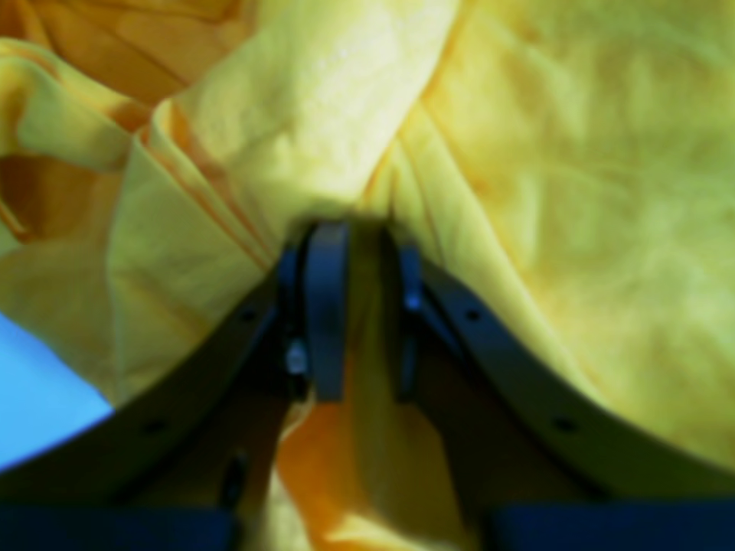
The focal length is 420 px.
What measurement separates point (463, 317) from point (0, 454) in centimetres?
18.8

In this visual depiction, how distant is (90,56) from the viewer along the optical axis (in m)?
0.126

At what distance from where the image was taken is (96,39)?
125 millimetres

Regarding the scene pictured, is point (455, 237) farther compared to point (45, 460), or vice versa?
point (455, 237)

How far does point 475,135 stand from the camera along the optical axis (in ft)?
0.370

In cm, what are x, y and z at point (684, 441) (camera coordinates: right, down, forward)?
(8.0, 4.2, 10.6)

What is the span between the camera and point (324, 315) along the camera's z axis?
90mm

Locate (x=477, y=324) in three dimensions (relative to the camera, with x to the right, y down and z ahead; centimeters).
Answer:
(2.1, 0.9, 7.9)

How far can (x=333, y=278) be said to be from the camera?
9.0 centimetres

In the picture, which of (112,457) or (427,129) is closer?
(112,457)

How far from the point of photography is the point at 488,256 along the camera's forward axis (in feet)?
0.353

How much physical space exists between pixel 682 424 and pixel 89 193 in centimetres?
17.8

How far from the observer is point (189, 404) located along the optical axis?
2.36 inches

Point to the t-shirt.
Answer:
(637,190)

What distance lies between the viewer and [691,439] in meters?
0.106

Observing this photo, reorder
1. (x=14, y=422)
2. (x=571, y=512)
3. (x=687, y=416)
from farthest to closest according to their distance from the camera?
(x=14, y=422) → (x=687, y=416) → (x=571, y=512)

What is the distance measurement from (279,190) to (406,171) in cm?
3.4

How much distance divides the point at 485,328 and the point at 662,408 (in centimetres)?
6.4
